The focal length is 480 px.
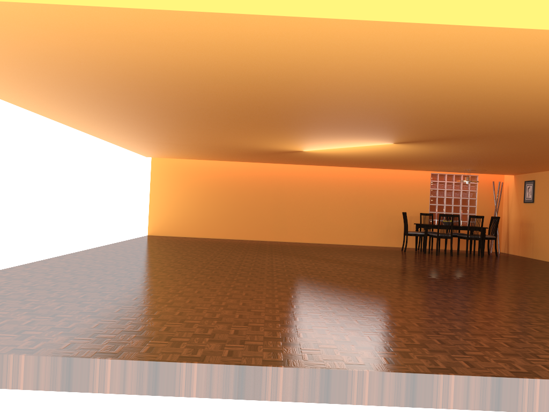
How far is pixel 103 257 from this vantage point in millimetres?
6266

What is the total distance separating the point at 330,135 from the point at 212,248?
3.37 metres

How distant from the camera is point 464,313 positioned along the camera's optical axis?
12.5 ft

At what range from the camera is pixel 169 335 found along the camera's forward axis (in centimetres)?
278

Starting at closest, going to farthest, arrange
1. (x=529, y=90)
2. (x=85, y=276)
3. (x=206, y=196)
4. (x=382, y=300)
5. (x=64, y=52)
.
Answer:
1. (x=64, y=52)
2. (x=529, y=90)
3. (x=382, y=300)
4. (x=85, y=276)
5. (x=206, y=196)

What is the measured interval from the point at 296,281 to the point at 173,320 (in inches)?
83.6

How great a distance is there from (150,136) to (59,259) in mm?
2163

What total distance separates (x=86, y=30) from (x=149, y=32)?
359 millimetres

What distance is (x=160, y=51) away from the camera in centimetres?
296

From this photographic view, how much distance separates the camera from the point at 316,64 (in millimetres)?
3070

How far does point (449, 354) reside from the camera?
268 centimetres

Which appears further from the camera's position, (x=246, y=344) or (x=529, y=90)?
(x=529, y=90)

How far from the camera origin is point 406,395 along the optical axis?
2.33 metres

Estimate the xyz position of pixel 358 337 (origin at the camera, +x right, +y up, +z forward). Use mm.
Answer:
(520, -812, 2944)

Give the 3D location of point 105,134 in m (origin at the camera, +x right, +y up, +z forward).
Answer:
(-2.49, 1.04, 6.99)

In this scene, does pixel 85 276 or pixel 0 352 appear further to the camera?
pixel 85 276

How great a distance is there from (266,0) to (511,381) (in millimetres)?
2217

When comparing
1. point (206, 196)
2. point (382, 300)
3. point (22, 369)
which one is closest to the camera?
point (22, 369)

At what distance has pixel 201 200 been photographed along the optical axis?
1071 cm

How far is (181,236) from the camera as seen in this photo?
1071 centimetres

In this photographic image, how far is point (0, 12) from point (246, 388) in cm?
229

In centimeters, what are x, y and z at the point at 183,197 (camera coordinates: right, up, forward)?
(-206, 20, 1071)
